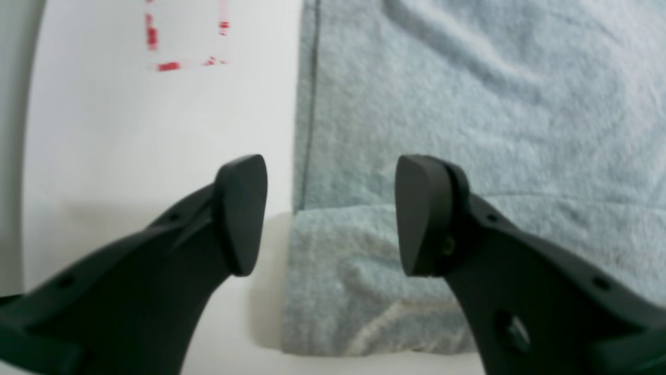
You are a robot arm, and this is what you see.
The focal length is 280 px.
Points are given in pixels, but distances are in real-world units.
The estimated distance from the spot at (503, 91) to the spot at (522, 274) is 9 inches.
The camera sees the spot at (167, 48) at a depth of 11 inches.
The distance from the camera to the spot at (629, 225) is 9 inches.
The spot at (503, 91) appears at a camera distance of 9 inches.
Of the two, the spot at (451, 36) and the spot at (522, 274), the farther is the spot at (451, 36).
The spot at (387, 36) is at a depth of 10 inches.
